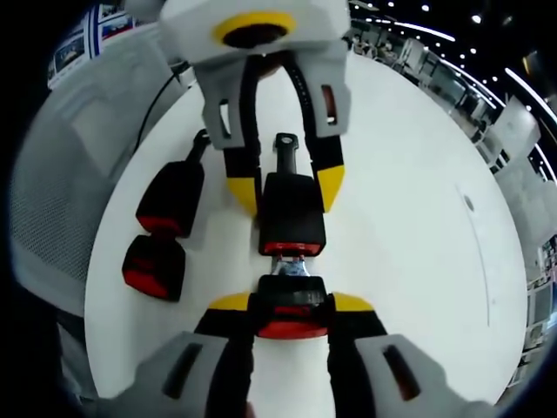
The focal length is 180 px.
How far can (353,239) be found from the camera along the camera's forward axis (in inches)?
6.73

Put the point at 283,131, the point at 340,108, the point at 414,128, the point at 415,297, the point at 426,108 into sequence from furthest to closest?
1. the point at 426,108
2. the point at 414,128
3. the point at 283,131
4. the point at 415,297
5. the point at 340,108

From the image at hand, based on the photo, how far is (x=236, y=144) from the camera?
0.116 meters

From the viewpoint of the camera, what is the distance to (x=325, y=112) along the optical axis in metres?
0.102

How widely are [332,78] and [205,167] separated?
16.0 centimetres

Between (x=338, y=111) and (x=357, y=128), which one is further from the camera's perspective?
(x=357, y=128)

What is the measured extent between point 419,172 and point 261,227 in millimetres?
278

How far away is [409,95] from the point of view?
0.549m

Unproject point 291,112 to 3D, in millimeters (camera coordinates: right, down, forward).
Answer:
(13, -165, 271)

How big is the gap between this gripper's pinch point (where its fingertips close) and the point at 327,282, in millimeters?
40

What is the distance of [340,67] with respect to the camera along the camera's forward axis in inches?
3.17

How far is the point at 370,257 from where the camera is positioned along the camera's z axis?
16.3 cm

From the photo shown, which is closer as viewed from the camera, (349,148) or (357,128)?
(349,148)

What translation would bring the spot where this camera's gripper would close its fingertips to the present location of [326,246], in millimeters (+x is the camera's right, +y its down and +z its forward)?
(35, -31, 38)

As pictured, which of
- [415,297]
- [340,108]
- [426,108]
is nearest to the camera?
[340,108]

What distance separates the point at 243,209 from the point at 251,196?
3.4cm

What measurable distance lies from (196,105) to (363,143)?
292mm

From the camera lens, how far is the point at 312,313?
10.5 centimetres

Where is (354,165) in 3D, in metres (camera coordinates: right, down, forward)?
(0.092, -0.062, 0.224)

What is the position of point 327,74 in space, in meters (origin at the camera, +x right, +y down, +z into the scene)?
(0.026, -0.082, 0.085)

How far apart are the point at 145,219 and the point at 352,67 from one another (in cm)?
88.7

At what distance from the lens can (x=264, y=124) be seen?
24.3cm

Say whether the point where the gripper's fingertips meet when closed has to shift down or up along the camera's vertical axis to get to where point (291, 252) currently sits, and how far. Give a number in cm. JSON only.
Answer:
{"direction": "up", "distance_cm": 3.2}

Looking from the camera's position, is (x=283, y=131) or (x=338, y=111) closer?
(x=338, y=111)

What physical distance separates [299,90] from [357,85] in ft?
1.586

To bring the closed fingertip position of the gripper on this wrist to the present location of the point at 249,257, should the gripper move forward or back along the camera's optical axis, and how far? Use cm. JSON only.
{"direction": "forward", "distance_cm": 2.5}

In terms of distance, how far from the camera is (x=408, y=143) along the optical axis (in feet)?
0.955
